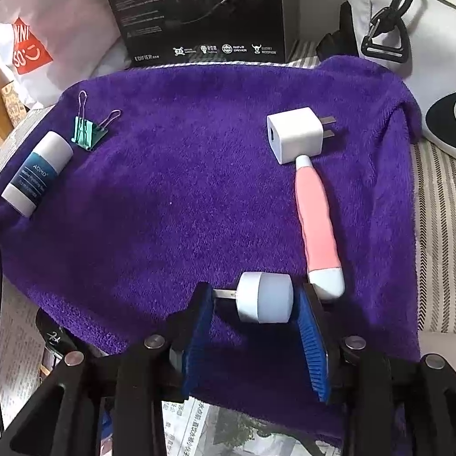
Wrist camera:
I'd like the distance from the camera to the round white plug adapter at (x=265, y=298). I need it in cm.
around 10.9 cm
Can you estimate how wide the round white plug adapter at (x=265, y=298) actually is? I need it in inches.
around 1.0 in
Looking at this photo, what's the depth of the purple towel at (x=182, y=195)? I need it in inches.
around 6.7 in
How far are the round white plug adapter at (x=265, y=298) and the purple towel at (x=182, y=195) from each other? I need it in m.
around 0.093 m
